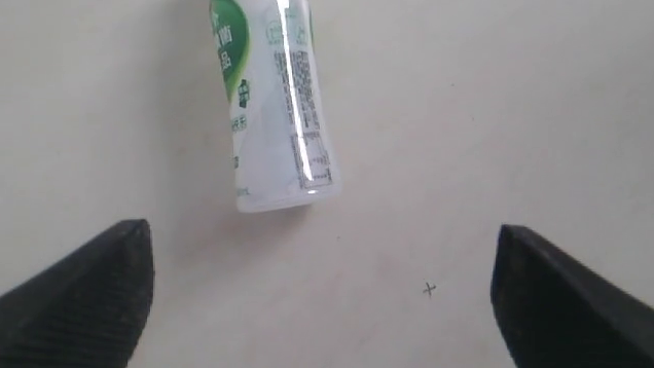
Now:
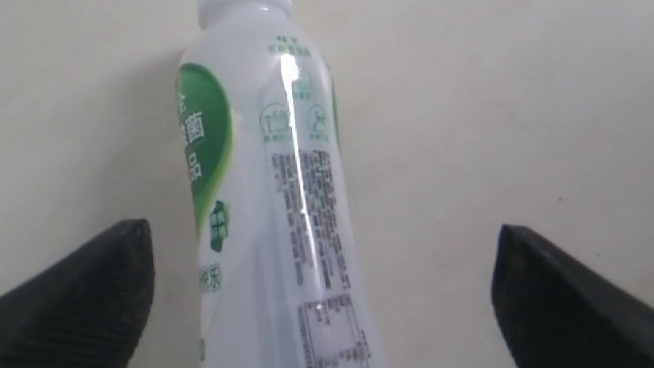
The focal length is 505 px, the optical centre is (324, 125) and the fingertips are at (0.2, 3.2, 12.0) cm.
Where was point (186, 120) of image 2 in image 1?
[219, 31]
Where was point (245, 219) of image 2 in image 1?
[259, 89]
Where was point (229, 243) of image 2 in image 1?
[250, 102]
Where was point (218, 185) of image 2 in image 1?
[242, 71]
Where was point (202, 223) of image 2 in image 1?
[232, 93]
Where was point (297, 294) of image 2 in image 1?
[290, 129]
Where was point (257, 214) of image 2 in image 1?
[266, 86]
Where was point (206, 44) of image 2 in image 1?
out of view
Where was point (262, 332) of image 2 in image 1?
[271, 148]
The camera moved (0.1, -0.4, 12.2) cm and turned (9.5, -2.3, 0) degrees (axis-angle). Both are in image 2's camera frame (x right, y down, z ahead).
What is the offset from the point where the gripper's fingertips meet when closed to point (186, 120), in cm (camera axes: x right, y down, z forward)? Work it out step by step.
Match in image 1: (219, 31)
Lens distortion: small
Without the rotation = (219, 31) rotated by (-9.5, 2.3, 0) degrees = (242, 116)
Shift in x = 242 - 186 = 56 px
Pixels from centre = 242 - 324 = -82 px
Depth = (focal length × move right - pixels from centre × move ahead) / shift = (505 × 0.1 - (-82) × 12.2) / 56 = (50.5 - (-1000.4)) / 56 = 1050.9 / 56 = 18.8 cm
Right of the camera = (x - centre x) × depth / focal length = (186 - 324) × 18.8 / 505 = -5.1 cm
Down from the camera = (y - centre y) × depth / focal length = (120 - 125) × 18.8 / 505 = -0.2 cm
Offset = (right, down, depth) - fingertips = (-5.1, -0.2, 18.8) - (0.2, 3.2, 12.0) = (-5.3, -3.4, 6.8) cm
Between the fingers? no
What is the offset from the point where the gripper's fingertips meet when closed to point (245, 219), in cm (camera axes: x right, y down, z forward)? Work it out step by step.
Match in image 1: (259, 89)
Lens distortion: small
Without the rotation = (259, 89) rotated by (-9.5, 2.3, 0) degrees = (279, 173)
Shift in y = 173 - 219 = -46 px
Pixels from centre = 173 - 125 = 48 px
Depth = (focal length × move down - pixels from centre × move ahead) / shift = (505 × (-0.4) - 48 × 12.2) / (-46) = (-202 - 585.6) / (-46) = -787.6 / (-46) = 17.1 cm
Right of the camera = (x - centre x) × depth / focal length = (245 - 324) × 17.1 / 505 = -2.7 cm
Down from the camera = (y - centre y) × depth / focal length = (219 - 125) × 17.1 / 505 = 3.2 cm
Offset = (right, down, depth) - fingertips = (-2.7, 3.2, 17.1) - (0.2, 3.2, 12.0) = (-2.9, 0.0, 5.1) cm
Between the fingers? no
